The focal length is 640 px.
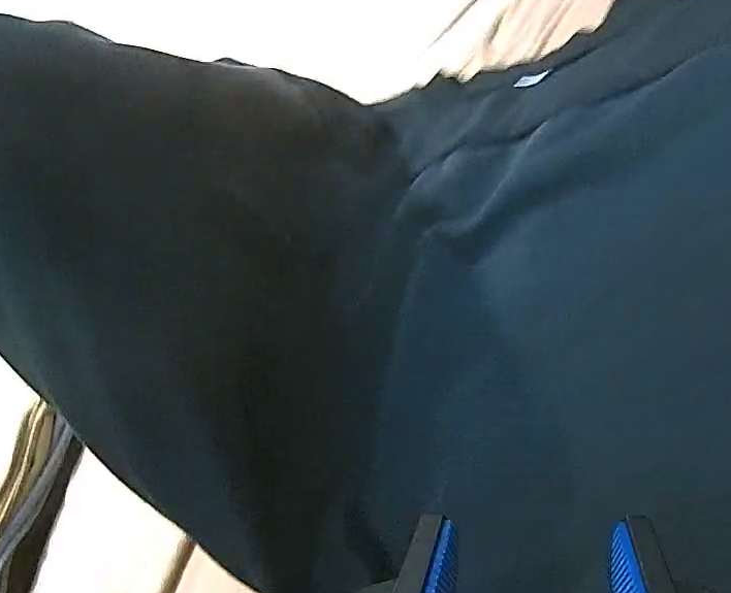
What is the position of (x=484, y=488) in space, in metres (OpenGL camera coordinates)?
(0.038, -0.062, -0.202)

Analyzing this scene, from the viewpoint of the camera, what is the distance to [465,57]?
520 millimetres

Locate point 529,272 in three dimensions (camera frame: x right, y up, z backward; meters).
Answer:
(0.063, 0.010, -0.248)

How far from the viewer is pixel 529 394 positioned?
215 mm

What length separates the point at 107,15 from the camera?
1.472m

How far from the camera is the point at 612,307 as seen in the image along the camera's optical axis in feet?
0.713

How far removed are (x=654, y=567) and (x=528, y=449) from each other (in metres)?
0.113

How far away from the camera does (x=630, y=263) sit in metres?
0.223

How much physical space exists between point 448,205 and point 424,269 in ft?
0.118

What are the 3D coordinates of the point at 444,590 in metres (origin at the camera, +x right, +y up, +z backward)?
(0.012, -0.049, -0.100)

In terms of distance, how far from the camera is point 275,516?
0.745ft

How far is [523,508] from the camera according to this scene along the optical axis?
0.190 m

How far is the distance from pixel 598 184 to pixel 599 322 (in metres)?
0.069

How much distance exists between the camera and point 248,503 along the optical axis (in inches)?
8.92

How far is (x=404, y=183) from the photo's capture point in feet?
1.031
